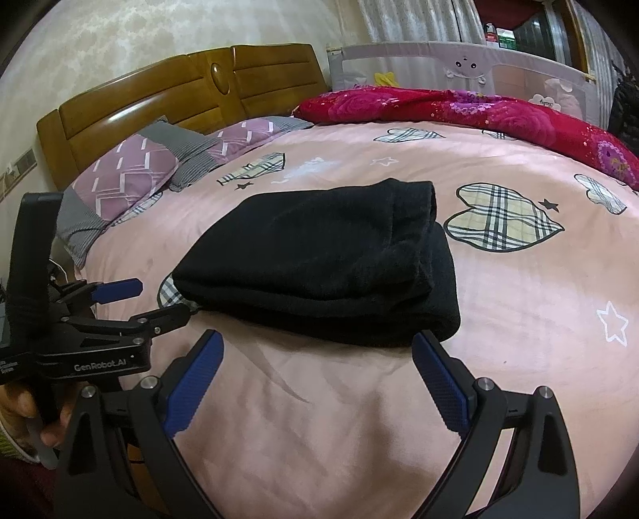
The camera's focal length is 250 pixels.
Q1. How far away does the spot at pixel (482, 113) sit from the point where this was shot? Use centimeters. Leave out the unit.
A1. 60

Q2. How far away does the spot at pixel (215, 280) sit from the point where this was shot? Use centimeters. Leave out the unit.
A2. 20

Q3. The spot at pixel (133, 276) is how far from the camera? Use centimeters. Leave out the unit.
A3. 33

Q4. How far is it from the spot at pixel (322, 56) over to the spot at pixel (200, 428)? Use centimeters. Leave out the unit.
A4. 218

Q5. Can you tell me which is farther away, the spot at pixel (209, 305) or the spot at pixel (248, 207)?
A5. spot at pixel (248, 207)

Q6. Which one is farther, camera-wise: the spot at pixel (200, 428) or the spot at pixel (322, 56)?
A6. spot at pixel (322, 56)

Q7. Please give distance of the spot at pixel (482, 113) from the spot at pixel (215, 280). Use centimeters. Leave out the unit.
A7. 95

